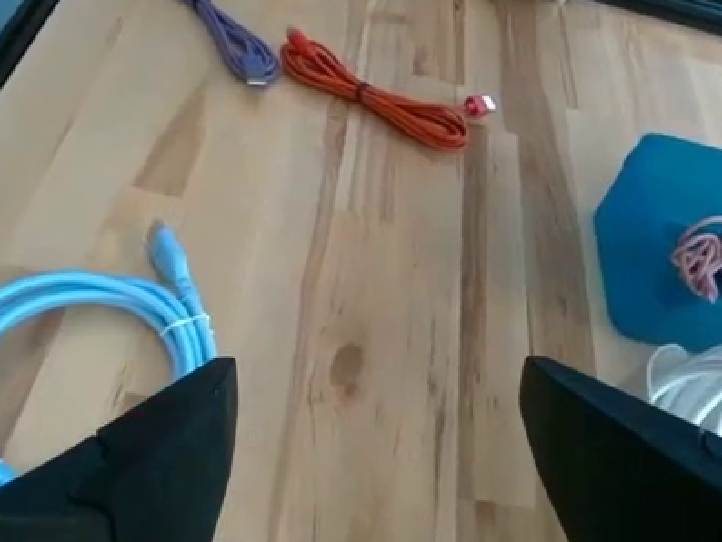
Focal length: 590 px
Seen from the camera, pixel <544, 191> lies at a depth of 0.435m.
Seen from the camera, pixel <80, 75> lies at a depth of 0.390m.
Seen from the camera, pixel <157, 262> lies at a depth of 0.323m.
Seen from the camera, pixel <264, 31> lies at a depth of 0.457m.
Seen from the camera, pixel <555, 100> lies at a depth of 0.496m.
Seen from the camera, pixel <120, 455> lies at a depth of 0.066m.
